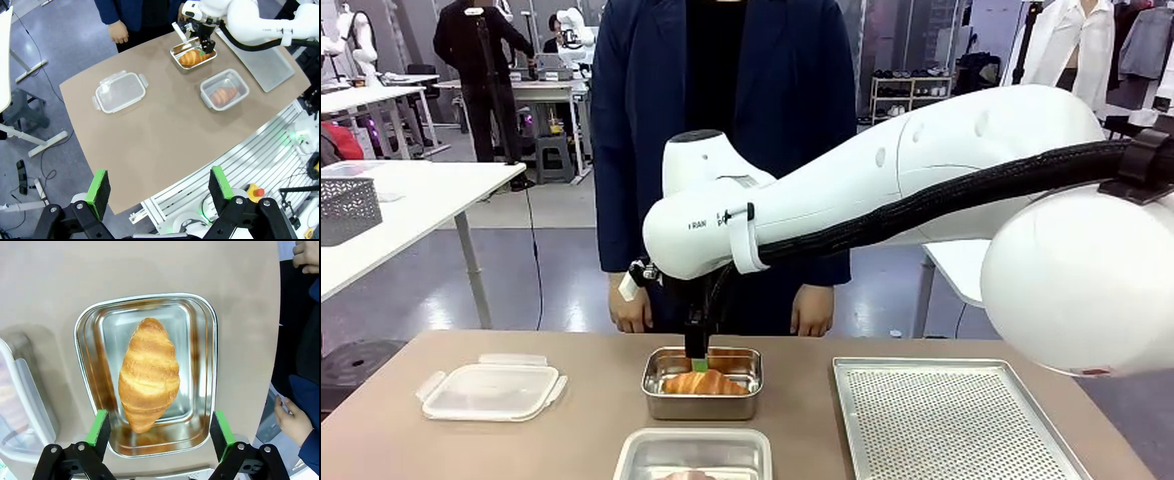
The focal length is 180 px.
Please tell me the depth of the golden croissant at pixel (148, 372) as seen from the camera. Answer in a sentence.
The camera's distance to the golden croissant at pixel (148, 372) comes out to 17.6 cm.
Please tell me the depth of the surface at (108, 321) as seen from the camera. Answer in a sentence.
The camera's distance to the surface at (108, 321) comes out to 19.5 cm.
Please tell me the depth of the open steel container at pixel (202, 315) as seen from the camera. Answer in a sentence.
The camera's distance to the open steel container at pixel (202, 315) comes out to 16.6 cm.
